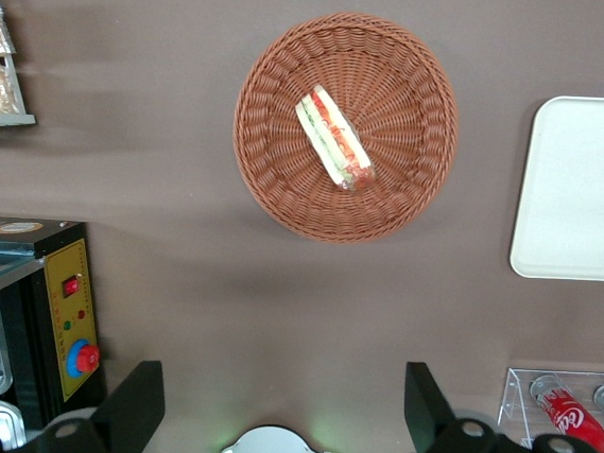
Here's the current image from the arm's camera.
I'm teleoperating. How do I nudge the gripper in its own frame to get to the sandwich seen at (334, 137)?
Answer:
The fingertips need to go 3.4 cm to the right, 11.5 cm up and 35.8 cm forward.
